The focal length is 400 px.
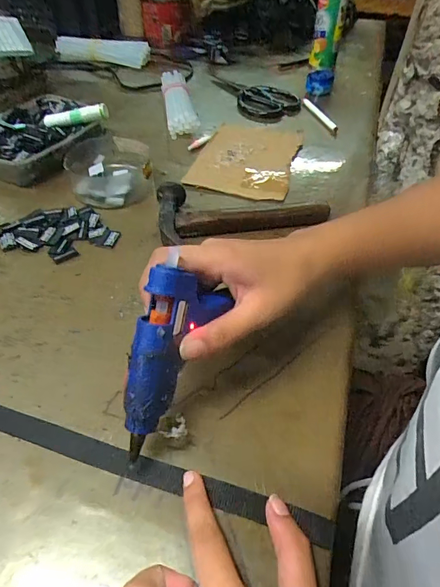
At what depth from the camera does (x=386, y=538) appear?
0.264 m

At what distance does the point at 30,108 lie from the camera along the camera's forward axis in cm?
57.3

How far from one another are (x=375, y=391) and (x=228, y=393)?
23.8 centimetres

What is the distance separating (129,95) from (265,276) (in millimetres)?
607

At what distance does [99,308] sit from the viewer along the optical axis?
36.2 centimetres

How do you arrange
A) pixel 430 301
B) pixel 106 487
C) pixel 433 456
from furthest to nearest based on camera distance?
1. pixel 430 301
2. pixel 106 487
3. pixel 433 456

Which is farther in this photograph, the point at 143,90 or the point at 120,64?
the point at 120,64

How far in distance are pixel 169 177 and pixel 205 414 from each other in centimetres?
33.3

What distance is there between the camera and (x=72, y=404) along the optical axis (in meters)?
0.297

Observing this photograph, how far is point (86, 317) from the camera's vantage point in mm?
354

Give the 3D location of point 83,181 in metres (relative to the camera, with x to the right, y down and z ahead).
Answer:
(-0.161, -0.132, 0.479)

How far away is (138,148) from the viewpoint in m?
0.515

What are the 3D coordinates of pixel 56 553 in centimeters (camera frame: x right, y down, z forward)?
(-9.6, 15.2, 23.6)

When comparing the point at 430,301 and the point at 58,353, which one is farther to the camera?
the point at 430,301

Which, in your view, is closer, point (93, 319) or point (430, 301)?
point (93, 319)

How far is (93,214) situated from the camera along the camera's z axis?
444 millimetres

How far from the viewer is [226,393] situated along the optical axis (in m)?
0.306

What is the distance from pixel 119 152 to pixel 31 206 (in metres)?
0.129

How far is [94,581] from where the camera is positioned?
227mm

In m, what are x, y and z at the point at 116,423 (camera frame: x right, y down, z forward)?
(-0.074, 0.092, 0.288)

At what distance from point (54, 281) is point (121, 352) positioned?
0.110 meters

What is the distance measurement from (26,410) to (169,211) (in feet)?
0.760

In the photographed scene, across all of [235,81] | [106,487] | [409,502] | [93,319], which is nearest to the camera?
[409,502]
